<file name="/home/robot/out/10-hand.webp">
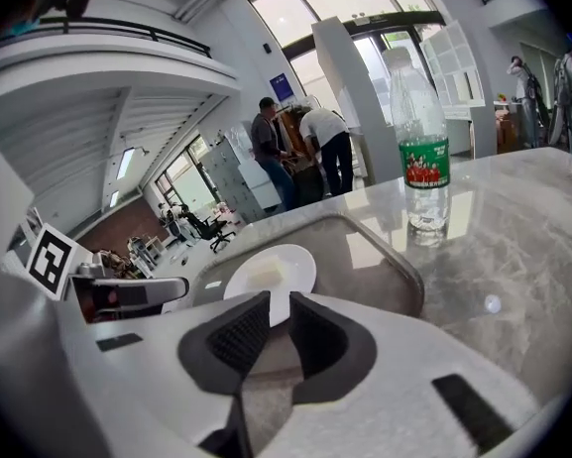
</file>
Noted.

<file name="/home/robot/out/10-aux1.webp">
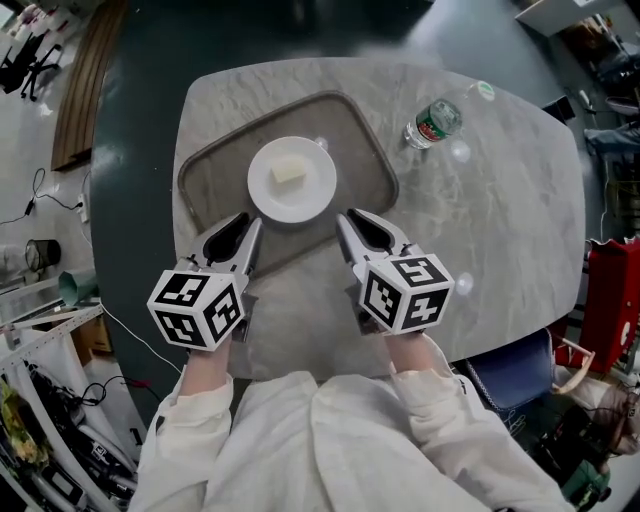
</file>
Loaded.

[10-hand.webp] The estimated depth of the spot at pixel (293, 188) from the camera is 1.90 m.
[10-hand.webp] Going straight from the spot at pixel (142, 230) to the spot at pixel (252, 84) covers 5.59 m.
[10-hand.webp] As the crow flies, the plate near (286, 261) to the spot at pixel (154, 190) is 5.96 m.
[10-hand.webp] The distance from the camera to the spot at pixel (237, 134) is 2.22 m.
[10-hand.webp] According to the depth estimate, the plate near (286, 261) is 0.26 m from the camera.
